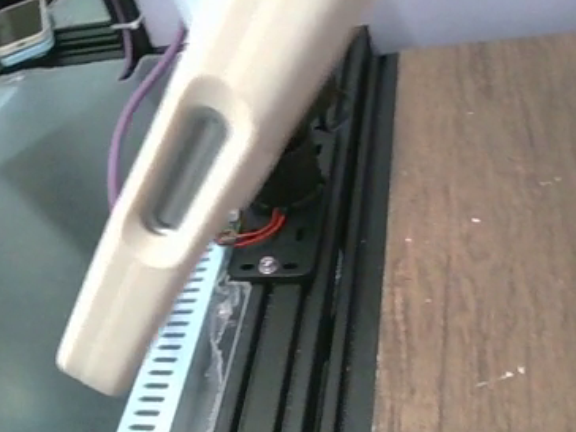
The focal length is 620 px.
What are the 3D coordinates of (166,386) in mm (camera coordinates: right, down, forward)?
(-85, 121, 427)

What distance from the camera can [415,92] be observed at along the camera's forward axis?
0.634 metres

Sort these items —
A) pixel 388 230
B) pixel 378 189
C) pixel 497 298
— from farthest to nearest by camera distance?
pixel 378 189
pixel 388 230
pixel 497 298

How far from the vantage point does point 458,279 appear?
449 millimetres

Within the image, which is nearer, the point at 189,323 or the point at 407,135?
the point at 189,323

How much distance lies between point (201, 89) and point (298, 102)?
0.033 ft

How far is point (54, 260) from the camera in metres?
0.557

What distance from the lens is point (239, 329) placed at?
17.81 inches

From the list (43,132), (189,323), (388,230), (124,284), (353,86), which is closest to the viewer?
(124,284)

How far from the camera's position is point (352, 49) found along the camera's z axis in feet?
2.360

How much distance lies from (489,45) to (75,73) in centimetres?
51.9

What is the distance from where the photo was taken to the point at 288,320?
1.478 feet

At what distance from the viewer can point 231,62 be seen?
62 mm

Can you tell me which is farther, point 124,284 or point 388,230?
point 388,230

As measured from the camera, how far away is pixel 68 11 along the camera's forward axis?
3.228 feet

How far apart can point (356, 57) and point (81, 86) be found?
13.87 inches

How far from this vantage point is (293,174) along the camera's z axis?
19.79 inches

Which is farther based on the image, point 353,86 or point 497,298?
point 353,86

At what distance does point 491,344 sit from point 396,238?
0.121m

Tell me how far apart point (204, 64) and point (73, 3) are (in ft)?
3.438

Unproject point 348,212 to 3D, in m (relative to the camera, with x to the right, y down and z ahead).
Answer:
(0.052, -0.002, 0.526)

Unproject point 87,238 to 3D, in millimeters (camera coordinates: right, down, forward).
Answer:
(-185, 21, 570)

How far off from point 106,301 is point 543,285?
40.3cm
